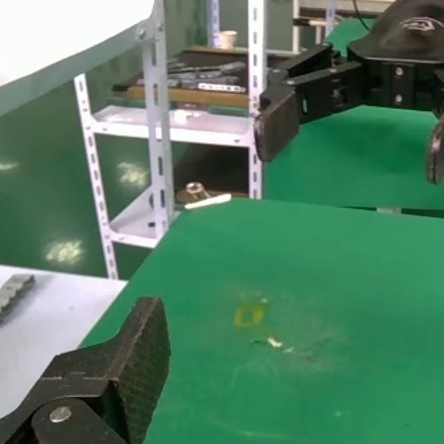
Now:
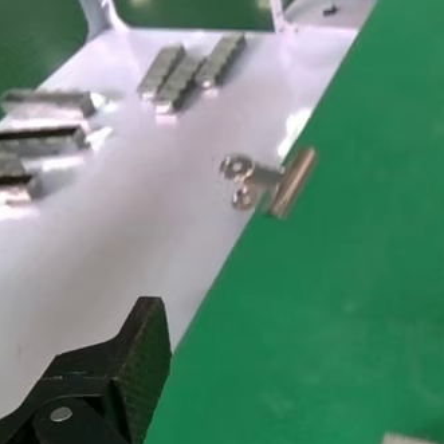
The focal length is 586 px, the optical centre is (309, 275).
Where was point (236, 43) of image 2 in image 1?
[24, 284]
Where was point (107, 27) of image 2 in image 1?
out of view
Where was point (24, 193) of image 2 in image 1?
out of view
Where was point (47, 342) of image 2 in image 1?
out of view
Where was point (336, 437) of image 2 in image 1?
out of view
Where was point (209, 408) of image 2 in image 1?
out of view
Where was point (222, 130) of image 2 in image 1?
out of view
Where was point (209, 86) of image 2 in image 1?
out of view
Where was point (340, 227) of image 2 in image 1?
out of view
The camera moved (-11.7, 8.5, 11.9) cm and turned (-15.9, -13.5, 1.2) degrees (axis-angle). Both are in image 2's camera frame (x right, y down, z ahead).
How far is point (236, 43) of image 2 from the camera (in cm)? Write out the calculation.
Same point in image 1: (24, 284)
Lens distortion: small
Without the rotation = (24, 284) rotated by (15.9, 13.5, -1.2) degrees = (173, 127)
Disparity in y = 127 - 43 = 84 px
Pixels from centre = 127 - 275 = -148 px
Depth = (focal length * move down - pixels from centre * move ahead) / disparity = (586 * 8.5 - (-148) * 11.9) / 84 = (4981 - (-1761.2)) / 84 = 6742.2 / 84 = 80.3 cm
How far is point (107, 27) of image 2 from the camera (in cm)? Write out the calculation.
Same point in image 1: out of view, so can't triangulate
Estimated depth ~ 88.7 cm
